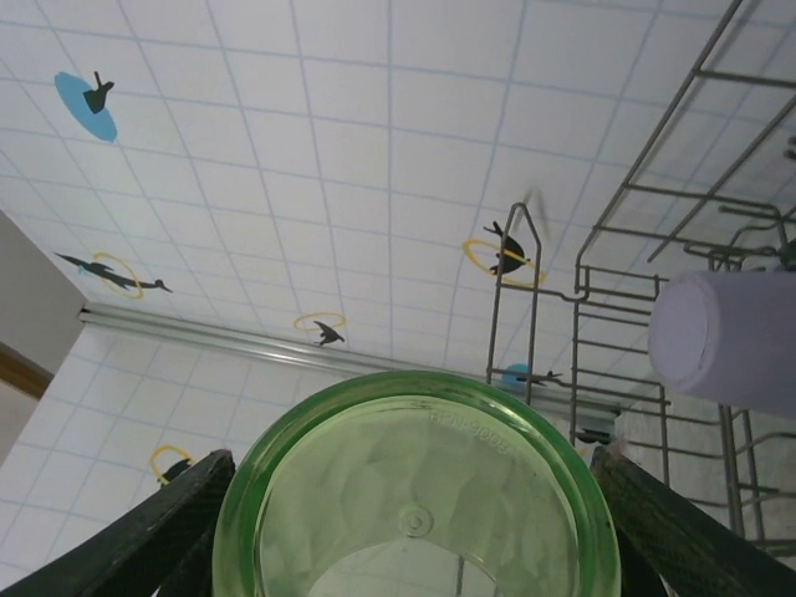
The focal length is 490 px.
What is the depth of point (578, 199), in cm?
45.6
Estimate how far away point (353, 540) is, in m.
0.087
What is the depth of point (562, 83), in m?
0.362
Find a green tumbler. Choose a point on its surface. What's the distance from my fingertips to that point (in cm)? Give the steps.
Where the fingertips would meet: pixel (413, 477), depth ~ 9.5 cm
Green tumbler: pixel (418, 484), depth ~ 9.0 cm
Ahead = object depth - fingertip depth = 9.0 - 9.5 = -0.5 cm
Right of the fingertips ~ 0.1 cm
Down from the fingertips ~ -0.1 cm
Straight-line distance = sqrt(ahead**2 + right**2 + down**2) = sqrt((-0.5)**2 + 0.1**2 + (-0.1)**2) = 0.5 cm
